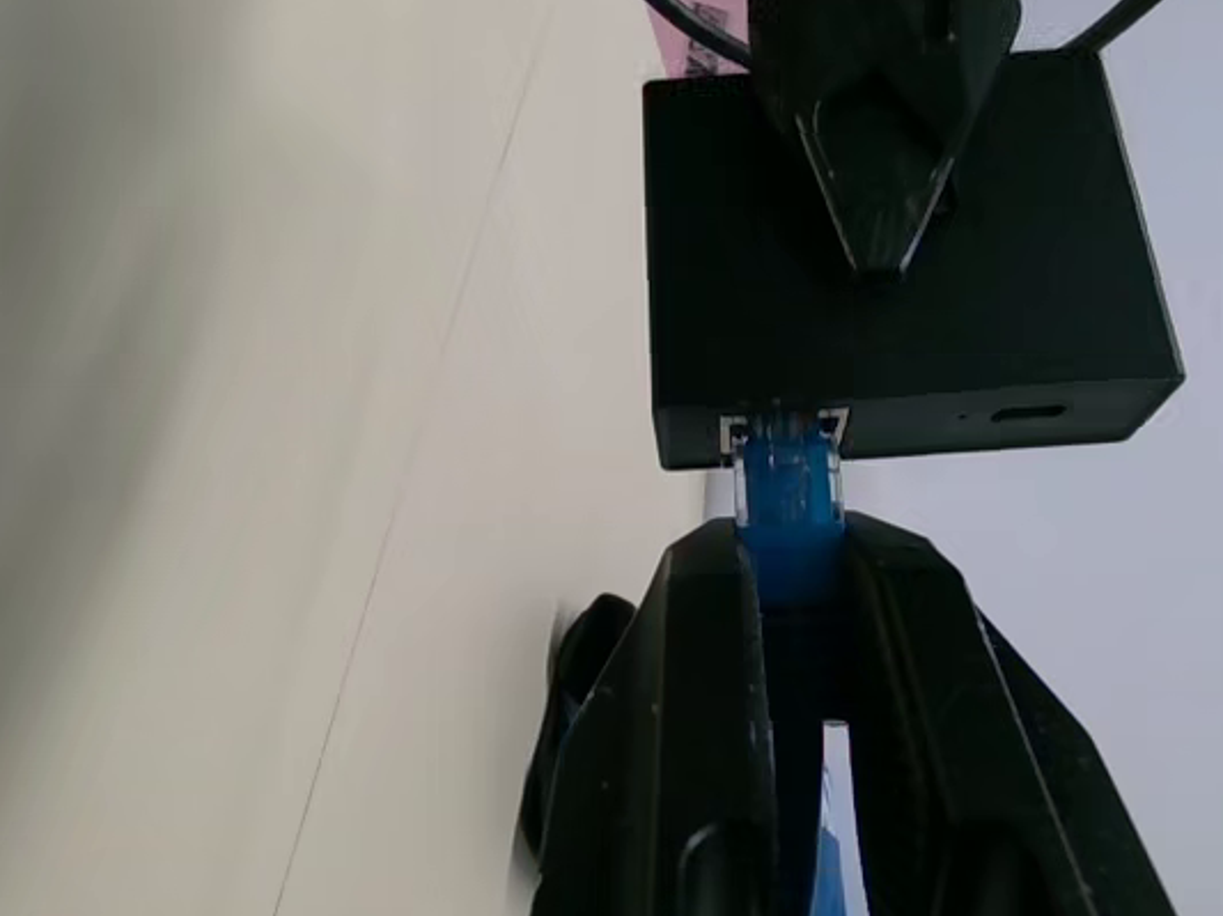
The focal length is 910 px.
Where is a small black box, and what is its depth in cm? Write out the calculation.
Position in the image: (1019, 336)
Opposite edges: (649, 276), (1146, 242)
Span in pixels = sqrt((1146 - 649)^2 + (276 - 242)^2) = 498 px
Actual span ≈ 5.7 cm
Depth = focal length * actual span / span in pixels = 910 * 5.7 / 498 = 10.4 cm
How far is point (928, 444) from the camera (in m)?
0.104
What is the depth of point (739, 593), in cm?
7.5
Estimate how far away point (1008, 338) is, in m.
0.098
